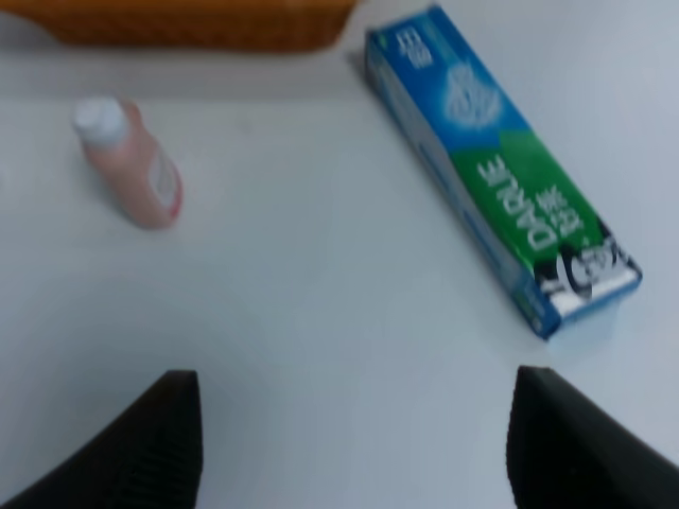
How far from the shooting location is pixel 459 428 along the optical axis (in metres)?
0.382

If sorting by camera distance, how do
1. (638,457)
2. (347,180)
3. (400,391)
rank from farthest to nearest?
(347,180) → (400,391) → (638,457)

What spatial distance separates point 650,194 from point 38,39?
0.468 metres

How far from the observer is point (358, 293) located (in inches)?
16.40

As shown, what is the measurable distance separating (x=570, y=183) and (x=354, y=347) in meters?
0.165

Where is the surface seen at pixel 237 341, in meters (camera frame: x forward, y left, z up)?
(0.407, 0.066, -0.055)

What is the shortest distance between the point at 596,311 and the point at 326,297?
16.5 cm

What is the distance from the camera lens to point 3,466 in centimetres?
38.4

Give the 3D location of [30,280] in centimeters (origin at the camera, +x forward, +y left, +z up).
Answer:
(43.0, 20.5, -1.7)

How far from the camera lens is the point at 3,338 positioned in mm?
415

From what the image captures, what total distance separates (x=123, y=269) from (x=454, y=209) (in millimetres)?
223

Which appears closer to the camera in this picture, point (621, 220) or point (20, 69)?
point (621, 220)

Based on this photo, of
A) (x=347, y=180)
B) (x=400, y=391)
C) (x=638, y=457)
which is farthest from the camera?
(x=347, y=180)

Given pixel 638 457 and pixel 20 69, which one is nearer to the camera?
pixel 638 457

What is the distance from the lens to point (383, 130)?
46.5 cm

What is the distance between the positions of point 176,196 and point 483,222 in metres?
0.202

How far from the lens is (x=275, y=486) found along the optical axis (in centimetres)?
37.3

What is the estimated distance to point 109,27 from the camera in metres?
0.470

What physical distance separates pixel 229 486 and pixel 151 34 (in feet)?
1.058

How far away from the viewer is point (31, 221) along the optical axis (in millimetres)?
447

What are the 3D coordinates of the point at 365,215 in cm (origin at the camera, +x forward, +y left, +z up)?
(43.8, -1.6, 2.6)

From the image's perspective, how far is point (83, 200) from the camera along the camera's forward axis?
452 mm

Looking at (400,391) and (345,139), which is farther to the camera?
(345,139)
